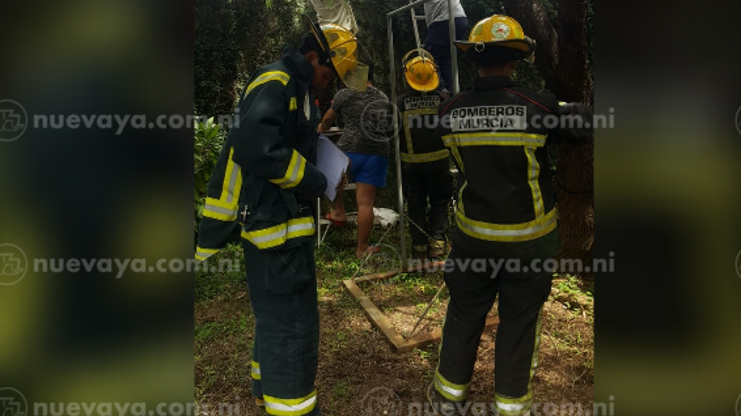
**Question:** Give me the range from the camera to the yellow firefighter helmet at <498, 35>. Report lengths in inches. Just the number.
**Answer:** 113.9

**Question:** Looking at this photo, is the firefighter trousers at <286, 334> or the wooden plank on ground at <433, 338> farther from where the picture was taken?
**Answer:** wooden plank on ground

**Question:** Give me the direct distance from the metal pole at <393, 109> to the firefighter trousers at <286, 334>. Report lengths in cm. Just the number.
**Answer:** 196.7

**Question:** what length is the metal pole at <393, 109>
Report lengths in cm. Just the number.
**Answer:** 183.0

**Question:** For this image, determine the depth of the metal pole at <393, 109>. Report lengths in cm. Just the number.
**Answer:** 436.7

